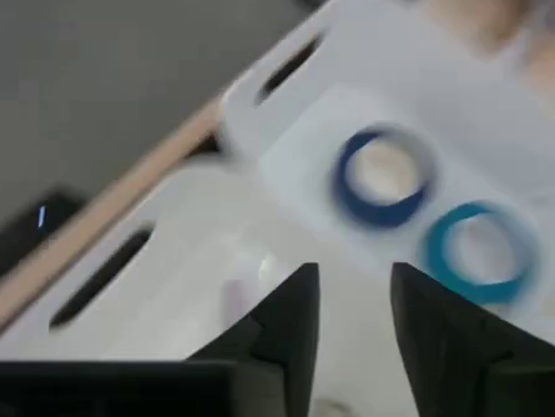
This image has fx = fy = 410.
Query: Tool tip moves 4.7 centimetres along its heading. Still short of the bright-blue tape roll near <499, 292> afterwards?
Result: Yes.
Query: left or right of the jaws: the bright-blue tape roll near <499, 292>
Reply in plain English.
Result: In this image, the bright-blue tape roll near <499, 292> sits on the gripper's right.
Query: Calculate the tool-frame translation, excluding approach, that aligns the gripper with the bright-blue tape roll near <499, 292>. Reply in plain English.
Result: In the gripper frame, pointing the fingers straight at the bright-blue tape roll near <499, 292> calls for a shift of 9.1 centimetres right and 6.7 centimetres down.
